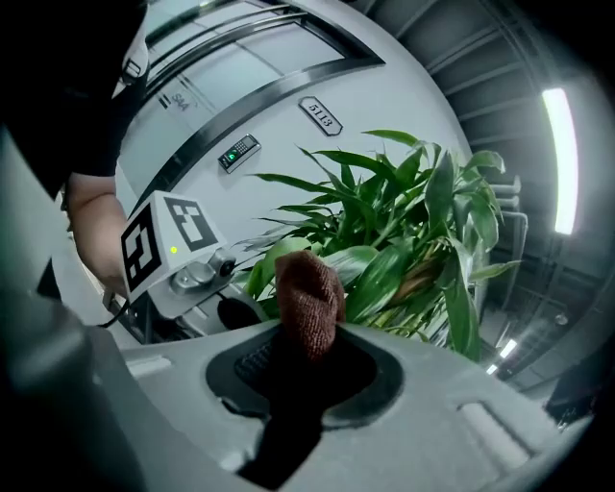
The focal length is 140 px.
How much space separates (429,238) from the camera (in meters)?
0.18

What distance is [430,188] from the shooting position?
18.9 centimetres

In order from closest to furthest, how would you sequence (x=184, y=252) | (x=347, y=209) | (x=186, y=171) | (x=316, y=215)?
(x=184, y=252), (x=347, y=209), (x=316, y=215), (x=186, y=171)

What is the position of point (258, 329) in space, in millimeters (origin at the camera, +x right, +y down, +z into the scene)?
(-31, 51, 80)

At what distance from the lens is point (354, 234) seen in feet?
1.07

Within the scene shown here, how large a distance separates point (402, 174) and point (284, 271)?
279 mm

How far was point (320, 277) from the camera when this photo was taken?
0.09 m

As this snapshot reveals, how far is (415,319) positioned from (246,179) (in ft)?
2.42

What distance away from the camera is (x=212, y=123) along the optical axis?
0.50 m

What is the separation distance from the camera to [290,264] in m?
0.10

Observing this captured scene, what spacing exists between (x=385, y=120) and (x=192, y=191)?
1.10m

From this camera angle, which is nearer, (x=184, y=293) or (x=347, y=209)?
(x=184, y=293)

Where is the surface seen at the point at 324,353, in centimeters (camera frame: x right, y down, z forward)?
(0.9, 6.5, 7.6)

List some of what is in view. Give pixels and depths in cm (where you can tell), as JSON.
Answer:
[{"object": "strip light", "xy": [566, 159]}, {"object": "cloth", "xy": [309, 297], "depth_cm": 8.9}]

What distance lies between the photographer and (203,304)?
9.9 cm

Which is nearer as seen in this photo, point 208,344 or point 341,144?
point 208,344

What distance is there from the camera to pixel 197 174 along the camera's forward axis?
1.726ft

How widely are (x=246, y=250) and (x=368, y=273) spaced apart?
1.007ft
